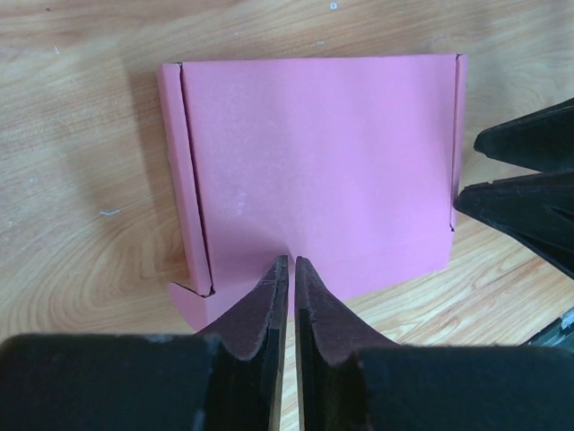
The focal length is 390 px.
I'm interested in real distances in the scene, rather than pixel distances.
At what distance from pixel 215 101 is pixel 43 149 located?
0.062 metres

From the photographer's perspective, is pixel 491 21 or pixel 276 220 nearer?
pixel 276 220

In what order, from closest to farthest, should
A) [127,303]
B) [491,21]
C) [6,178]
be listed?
[6,178]
[127,303]
[491,21]

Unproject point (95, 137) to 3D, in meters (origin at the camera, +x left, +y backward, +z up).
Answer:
(0.069, -0.140, 0.028)

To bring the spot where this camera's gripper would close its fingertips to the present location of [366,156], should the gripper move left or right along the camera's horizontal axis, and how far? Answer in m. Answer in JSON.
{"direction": "right", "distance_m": 0.031}

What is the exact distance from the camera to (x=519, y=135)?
0.185 meters

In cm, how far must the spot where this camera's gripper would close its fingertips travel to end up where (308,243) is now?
1.2

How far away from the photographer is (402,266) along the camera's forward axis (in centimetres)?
18.0

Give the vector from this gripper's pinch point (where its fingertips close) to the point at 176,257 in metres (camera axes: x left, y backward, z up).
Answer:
(0.047, -0.012, 0.002)

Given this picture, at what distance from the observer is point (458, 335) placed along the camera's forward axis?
0.251m

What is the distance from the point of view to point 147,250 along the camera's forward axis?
0.156m

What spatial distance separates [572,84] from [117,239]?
0.931 feet

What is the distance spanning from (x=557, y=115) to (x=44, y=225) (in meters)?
0.216

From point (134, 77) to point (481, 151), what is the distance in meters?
0.171

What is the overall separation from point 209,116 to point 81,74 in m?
0.048

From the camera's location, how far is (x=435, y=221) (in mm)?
180

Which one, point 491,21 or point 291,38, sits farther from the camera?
point 491,21

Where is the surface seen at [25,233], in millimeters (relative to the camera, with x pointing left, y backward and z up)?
(92, -137, -7)

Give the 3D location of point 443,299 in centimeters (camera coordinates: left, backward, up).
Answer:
(-9.7, -23.7, -5.2)

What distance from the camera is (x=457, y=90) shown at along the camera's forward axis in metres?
0.169

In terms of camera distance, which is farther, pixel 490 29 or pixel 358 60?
pixel 490 29

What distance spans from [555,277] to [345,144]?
0.235 meters

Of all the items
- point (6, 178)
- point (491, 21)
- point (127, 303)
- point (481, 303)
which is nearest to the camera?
point (6, 178)

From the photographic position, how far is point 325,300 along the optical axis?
10.0 cm

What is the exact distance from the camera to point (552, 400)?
30mm

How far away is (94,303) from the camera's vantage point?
0.152m

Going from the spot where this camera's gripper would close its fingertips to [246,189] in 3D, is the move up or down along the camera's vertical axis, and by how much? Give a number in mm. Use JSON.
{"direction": "up", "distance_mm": 28}
